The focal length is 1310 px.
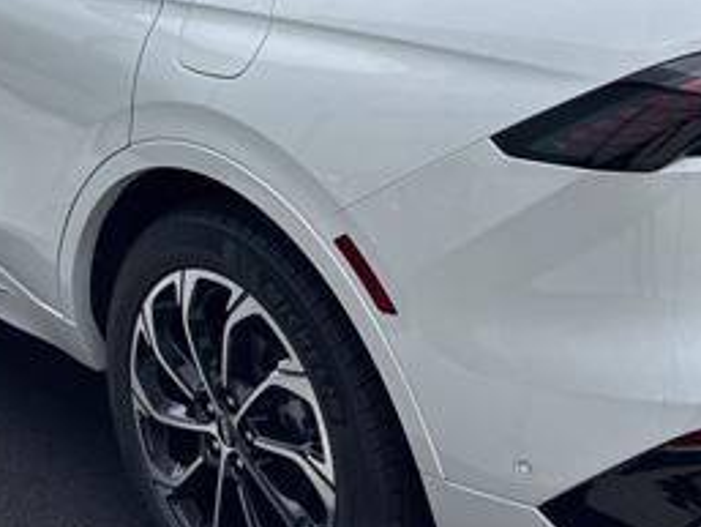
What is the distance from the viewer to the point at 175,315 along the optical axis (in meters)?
2.55

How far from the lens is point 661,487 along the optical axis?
184cm

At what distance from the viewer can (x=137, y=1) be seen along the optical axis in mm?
2441

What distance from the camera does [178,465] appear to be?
2.71 metres

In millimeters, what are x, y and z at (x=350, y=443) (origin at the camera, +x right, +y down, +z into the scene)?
(1, 291, 2180)

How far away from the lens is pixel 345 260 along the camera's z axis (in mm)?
2066

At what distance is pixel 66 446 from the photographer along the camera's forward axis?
133 inches

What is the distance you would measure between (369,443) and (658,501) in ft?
1.65

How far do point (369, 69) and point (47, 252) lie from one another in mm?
1078

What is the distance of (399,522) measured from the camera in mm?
2203

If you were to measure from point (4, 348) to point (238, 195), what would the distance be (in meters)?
1.89

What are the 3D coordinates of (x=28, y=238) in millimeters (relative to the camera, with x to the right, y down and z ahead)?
(-692, -56, 2854)

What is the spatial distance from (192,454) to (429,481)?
74 cm

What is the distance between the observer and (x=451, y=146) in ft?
6.19

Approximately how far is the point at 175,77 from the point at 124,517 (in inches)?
46.4

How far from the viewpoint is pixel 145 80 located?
239cm

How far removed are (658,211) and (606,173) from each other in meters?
0.08

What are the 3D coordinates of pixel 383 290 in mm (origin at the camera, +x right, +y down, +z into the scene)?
(51, 40, 2025)
